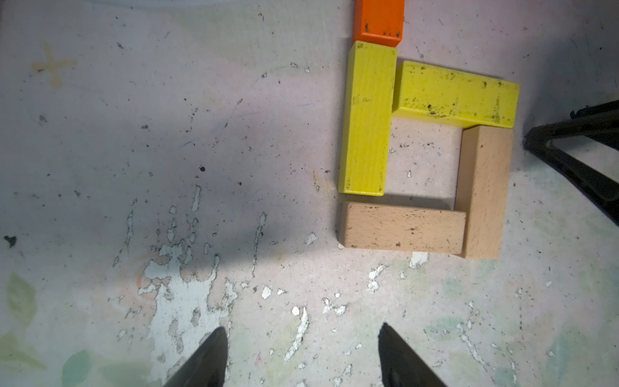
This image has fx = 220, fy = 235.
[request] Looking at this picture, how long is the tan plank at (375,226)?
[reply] 3.6 in
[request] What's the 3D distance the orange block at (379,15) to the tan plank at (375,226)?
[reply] 4.9 in
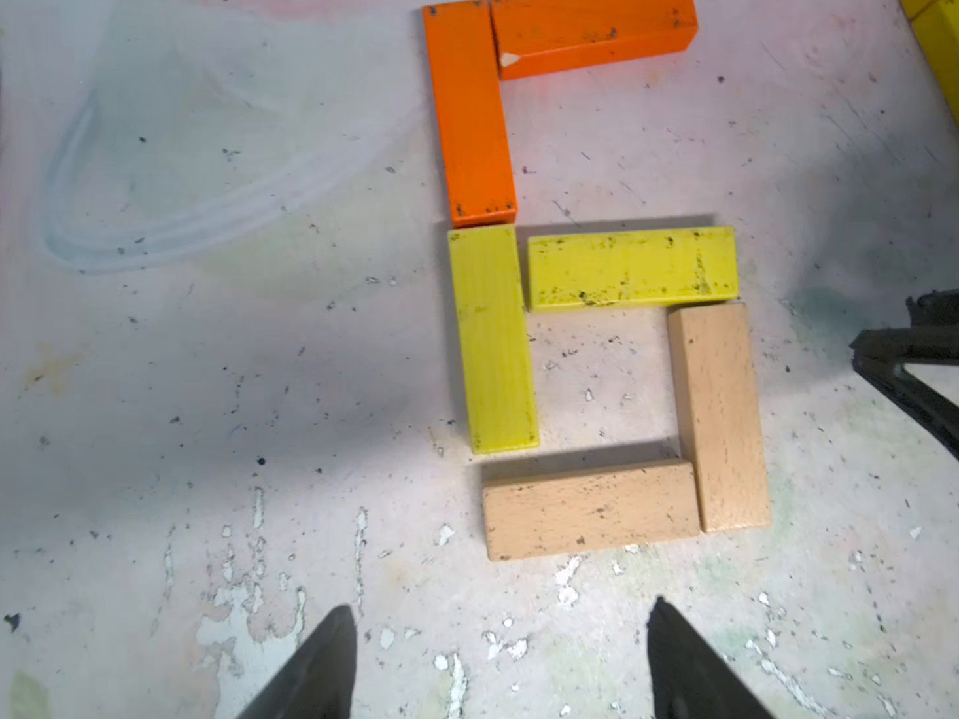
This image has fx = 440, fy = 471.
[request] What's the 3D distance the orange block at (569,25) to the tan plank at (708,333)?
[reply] 5.4 in
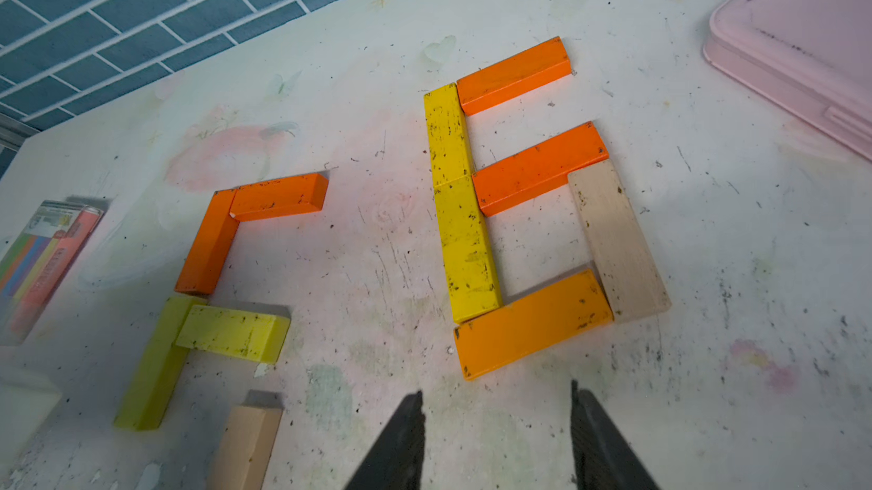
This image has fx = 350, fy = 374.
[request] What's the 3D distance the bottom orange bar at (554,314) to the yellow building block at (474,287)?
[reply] 2.0 in
